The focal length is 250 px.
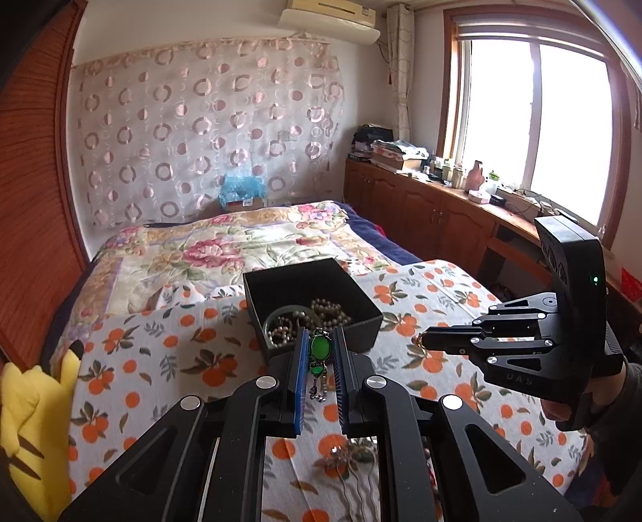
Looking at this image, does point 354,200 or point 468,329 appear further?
point 354,200

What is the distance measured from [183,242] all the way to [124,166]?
1105 millimetres

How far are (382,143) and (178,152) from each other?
157.3 cm

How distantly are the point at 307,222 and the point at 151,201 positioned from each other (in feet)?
4.389

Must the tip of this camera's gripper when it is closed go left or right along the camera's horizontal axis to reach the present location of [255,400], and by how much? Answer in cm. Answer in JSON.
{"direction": "left", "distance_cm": 2.0}

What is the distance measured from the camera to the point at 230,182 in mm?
1832

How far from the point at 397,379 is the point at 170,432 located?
0.823ft

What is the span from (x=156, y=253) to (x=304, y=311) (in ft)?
3.301

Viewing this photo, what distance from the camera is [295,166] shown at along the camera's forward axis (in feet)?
6.479

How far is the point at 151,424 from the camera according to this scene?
0.554 ft

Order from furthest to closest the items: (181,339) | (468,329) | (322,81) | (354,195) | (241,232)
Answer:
1. (354,195)
2. (322,81)
3. (241,232)
4. (181,339)
5. (468,329)

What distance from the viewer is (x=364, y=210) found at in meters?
2.100

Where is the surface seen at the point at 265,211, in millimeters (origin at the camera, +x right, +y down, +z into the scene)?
(-316, -354, 1363)

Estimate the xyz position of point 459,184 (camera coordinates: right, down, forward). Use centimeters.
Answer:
(96.8, -61.5, 144.7)

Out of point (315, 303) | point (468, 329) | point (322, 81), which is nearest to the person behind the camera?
point (468, 329)

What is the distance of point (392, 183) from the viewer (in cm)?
171.6

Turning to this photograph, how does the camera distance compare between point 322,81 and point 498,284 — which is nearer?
point 498,284

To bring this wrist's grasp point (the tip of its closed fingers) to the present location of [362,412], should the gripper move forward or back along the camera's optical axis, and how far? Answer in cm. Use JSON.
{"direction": "back", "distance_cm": 6.2}

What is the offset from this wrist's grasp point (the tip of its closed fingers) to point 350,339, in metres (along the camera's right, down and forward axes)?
(0.031, 0.035, 0.121)

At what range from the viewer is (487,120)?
1293 millimetres

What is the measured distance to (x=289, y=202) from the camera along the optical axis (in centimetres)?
211.5

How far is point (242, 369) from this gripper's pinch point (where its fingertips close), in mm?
161

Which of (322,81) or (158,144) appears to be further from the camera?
(322,81)

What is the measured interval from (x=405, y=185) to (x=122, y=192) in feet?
7.148

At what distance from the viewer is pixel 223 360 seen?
0.254m

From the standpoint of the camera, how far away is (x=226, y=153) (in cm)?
170.8

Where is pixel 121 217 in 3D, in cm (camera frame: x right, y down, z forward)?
(-162.6, -45.3, 149.8)
